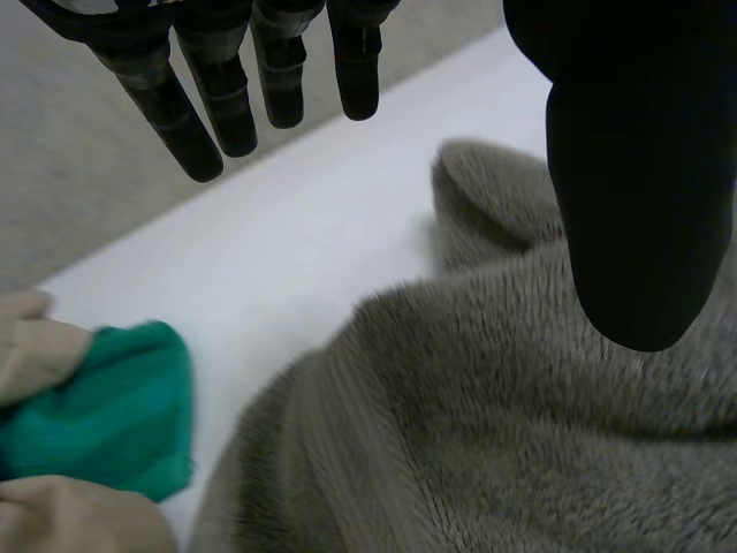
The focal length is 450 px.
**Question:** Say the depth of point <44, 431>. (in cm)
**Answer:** I'd estimate 27.8cm.

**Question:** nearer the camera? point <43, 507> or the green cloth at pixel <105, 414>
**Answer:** Going with point <43, 507>.

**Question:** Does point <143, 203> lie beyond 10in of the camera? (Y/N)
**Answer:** Y

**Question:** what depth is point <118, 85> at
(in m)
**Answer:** Roughly 0.532m from the viewpoint.

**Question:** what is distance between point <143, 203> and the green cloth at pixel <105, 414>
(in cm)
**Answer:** I'd say 37.4cm.

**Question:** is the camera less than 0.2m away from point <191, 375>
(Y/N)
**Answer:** N

